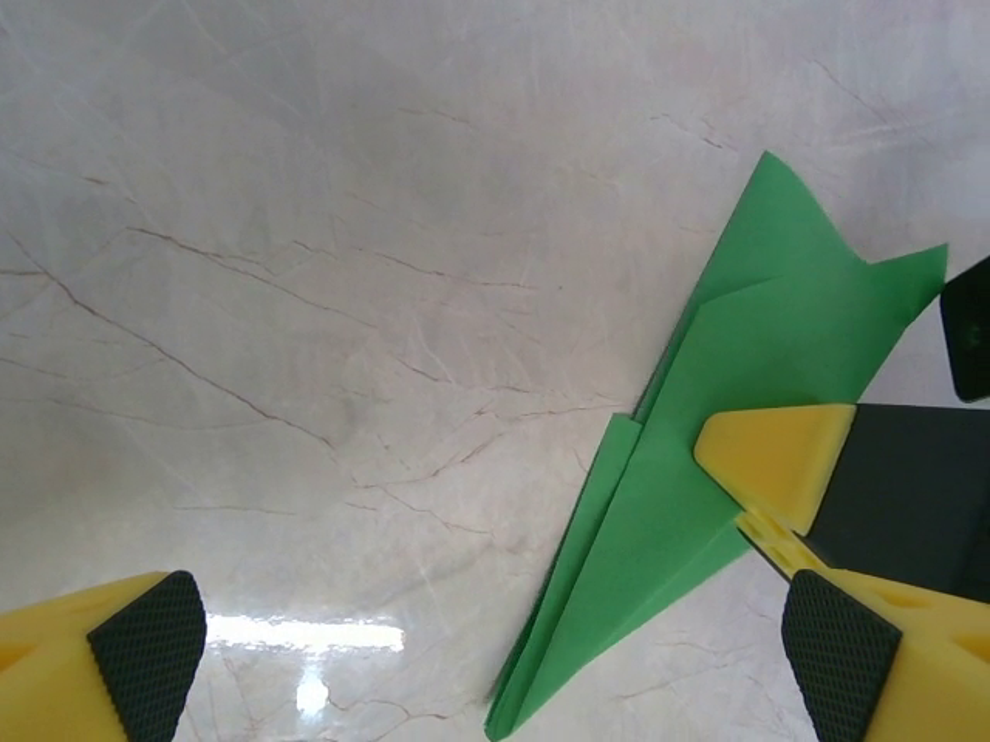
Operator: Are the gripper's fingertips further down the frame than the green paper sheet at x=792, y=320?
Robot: yes
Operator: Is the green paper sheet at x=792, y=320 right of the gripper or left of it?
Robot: right
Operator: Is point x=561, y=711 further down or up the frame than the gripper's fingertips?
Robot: down
